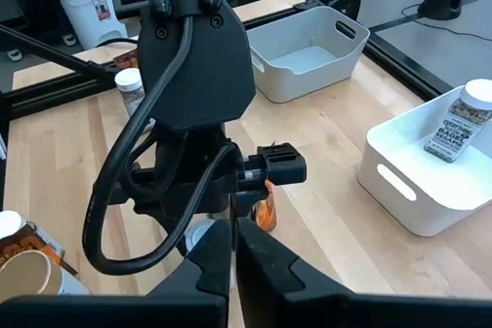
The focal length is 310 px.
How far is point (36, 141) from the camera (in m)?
0.590
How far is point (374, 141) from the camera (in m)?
0.409
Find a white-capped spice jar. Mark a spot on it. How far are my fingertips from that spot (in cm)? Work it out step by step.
Where the fingertips would meet: at (231, 229), depth ≈ 10.9 cm
White-capped spice jar: at (484, 93), depth ≈ 37.5 cm
Ahead = object depth − fingertip depth = 37.5 − 10.9 = 26.6 cm
Right of the fingertips ≈ 33.2 cm
Down from the fingertips ≈ -11.9 cm
Distance = √(ahead² + right² + down²) = √(26.6² + 33.2² + (-11.9)²) = 44.2 cm
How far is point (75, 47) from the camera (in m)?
2.440
